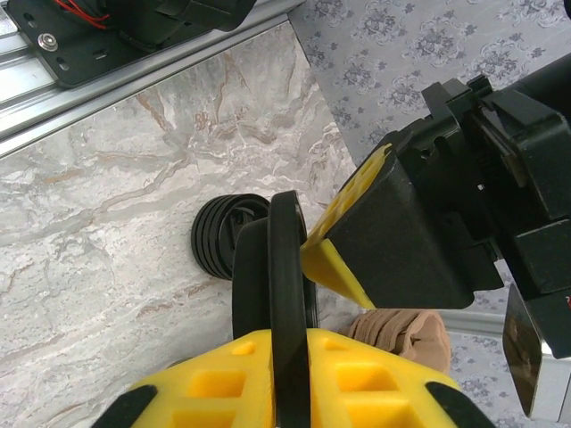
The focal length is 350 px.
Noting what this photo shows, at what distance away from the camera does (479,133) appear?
0.362 feet

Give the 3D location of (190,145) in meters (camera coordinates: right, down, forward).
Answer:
(-0.103, -0.074, 0.374)

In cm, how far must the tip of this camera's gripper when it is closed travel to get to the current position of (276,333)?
1.2

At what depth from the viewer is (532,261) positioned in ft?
0.276

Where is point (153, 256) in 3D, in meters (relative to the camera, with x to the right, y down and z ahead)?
(-0.128, 0.040, 0.334)

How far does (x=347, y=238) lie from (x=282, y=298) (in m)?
0.044

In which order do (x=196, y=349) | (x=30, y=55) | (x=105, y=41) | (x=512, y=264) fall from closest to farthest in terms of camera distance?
(x=512, y=264) < (x=30, y=55) < (x=105, y=41) < (x=196, y=349)

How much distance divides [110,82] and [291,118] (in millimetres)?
247

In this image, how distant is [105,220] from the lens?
305 mm

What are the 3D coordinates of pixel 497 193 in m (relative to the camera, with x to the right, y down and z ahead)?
(0.063, -0.006, 0.104)

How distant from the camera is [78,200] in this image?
0.955 feet

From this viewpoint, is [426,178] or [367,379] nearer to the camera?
[367,379]

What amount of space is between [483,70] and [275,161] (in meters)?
0.317

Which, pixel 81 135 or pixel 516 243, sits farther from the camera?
pixel 81 135

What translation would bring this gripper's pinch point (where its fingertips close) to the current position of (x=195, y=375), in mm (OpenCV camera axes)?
(-19, -3, -24)

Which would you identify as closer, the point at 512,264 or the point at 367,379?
the point at 367,379

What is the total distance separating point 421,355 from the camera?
0.490 meters

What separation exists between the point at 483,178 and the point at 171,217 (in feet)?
0.991

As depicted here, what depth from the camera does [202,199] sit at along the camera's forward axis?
381 mm

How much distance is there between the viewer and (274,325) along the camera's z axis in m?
0.086

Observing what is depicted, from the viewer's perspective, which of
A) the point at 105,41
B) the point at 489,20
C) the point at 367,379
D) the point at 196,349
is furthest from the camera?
the point at 489,20

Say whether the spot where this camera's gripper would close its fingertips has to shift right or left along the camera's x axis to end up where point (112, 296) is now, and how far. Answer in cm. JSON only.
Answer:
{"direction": "left", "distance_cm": 15.4}

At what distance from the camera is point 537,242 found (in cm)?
8.2

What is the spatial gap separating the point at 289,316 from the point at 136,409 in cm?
3.9

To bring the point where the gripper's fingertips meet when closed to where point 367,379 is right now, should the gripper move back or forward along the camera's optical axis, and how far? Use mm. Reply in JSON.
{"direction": "back", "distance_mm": 22}

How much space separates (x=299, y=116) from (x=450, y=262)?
42.6 centimetres

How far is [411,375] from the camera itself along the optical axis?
0.214 feet
